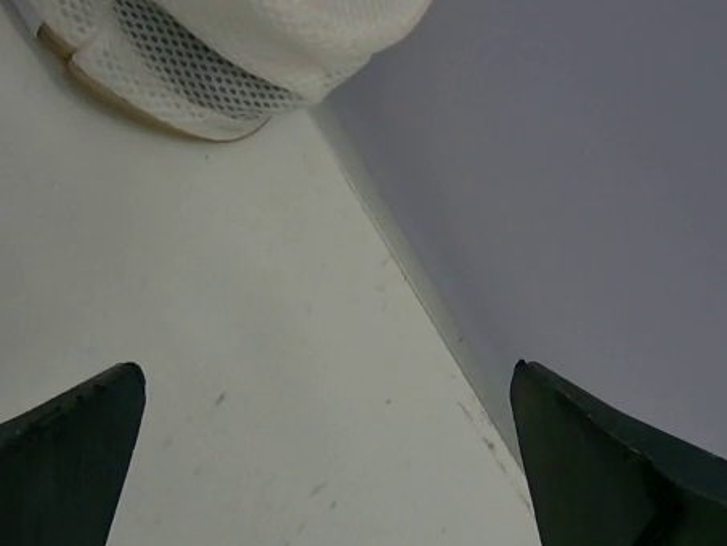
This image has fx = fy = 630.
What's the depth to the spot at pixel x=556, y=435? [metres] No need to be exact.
0.12 metres.
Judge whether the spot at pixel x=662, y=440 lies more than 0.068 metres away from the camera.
Yes.
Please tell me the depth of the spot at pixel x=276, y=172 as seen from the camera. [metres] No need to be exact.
0.36 metres.
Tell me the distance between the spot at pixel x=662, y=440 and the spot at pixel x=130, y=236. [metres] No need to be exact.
0.26 metres.
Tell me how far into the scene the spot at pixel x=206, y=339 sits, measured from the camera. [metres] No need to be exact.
0.32 metres.
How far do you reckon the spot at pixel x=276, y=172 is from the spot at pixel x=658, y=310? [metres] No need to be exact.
0.26 metres.
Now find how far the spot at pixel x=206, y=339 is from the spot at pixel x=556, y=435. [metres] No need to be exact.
0.23 metres.
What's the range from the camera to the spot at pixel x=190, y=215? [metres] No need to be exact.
0.32 metres.
